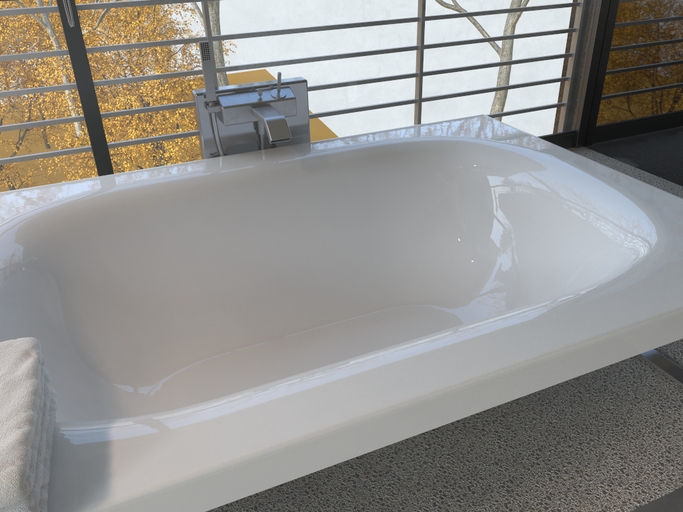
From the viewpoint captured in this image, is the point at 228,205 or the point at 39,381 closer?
the point at 39,381

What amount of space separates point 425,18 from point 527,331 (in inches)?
212

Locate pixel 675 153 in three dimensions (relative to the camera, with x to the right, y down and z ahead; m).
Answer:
(1.67, -0.48, 2.96)

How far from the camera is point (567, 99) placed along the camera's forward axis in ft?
22.8

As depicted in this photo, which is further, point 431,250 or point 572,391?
point 431,250

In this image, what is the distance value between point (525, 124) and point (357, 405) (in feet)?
14.8

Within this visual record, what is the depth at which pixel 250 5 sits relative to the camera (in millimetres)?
3880

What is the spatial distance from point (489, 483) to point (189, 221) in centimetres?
115

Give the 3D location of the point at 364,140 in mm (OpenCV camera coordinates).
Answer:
(84, -399, 2151)

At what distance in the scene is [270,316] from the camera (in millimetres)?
1945

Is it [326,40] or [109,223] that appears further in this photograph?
[326,40]

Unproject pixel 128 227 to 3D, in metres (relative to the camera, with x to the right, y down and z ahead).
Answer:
(-0.65, -0.07, 1.80)

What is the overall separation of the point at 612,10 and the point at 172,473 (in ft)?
10.6

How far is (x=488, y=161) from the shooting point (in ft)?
6.74

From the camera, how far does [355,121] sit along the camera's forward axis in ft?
14.2

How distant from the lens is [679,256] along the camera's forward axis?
1.36 meters

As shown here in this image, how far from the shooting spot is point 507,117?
4954mm

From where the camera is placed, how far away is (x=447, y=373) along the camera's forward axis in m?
1.03

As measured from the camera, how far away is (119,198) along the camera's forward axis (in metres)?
1.80

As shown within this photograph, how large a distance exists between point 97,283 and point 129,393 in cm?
34

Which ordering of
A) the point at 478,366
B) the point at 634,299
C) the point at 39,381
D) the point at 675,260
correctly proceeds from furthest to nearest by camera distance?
the point at 675,260 > the point at 634,299 > the point at 478,366 > the point at 39,381

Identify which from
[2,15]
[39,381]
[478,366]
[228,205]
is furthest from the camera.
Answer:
[2,15]

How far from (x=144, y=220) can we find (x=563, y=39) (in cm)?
420
